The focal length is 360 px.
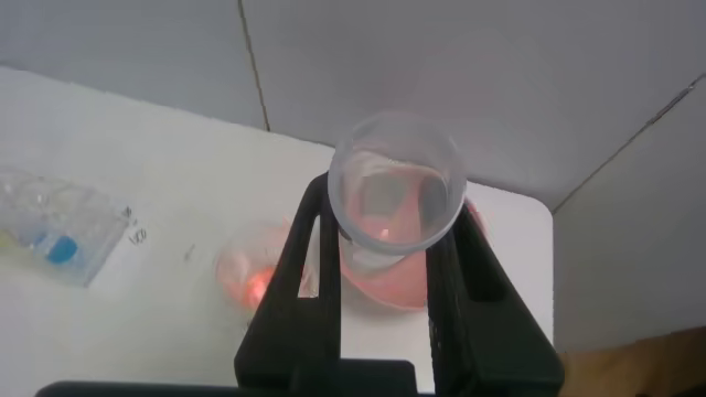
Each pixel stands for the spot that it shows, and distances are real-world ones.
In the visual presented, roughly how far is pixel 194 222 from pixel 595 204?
19.43 inches

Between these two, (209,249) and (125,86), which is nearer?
(209,249)

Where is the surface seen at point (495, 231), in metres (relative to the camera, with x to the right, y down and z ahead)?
(0.175, 0.034, 0.429)

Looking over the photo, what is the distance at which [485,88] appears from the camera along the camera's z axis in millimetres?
347

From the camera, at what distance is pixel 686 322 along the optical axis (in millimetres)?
669

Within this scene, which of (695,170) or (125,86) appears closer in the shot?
(695,170)

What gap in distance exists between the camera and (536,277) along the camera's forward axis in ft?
1.320

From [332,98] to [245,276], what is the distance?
221mm

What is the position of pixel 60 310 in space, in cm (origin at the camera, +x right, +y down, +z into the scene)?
(-29.8, 11.1, 36.4)

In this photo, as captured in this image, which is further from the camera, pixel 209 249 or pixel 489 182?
pixel 489 182

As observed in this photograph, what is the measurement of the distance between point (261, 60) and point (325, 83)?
74 mm

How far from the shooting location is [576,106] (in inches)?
13.38

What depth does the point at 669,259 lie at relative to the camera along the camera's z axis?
511 mm

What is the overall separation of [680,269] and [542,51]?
452 millimetres

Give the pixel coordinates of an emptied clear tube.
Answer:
(394, 196)

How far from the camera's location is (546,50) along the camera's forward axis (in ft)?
0.987

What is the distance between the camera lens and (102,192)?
43.4 cm

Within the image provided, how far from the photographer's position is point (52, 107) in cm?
50.3
